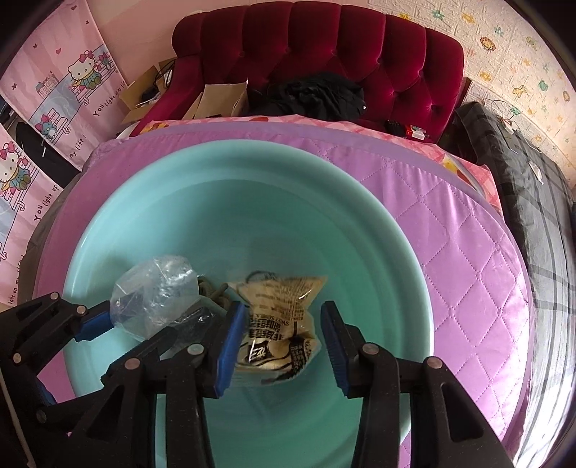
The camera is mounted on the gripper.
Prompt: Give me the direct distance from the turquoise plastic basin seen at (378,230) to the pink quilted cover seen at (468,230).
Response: Around 187 mm.

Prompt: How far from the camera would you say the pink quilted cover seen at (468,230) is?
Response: Estimated at 199 mm.

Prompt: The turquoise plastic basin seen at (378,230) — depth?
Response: Close to 120 mm.

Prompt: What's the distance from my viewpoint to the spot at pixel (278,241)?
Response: 189 mm from the camera.

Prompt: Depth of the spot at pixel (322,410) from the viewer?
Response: That's 142 mm.

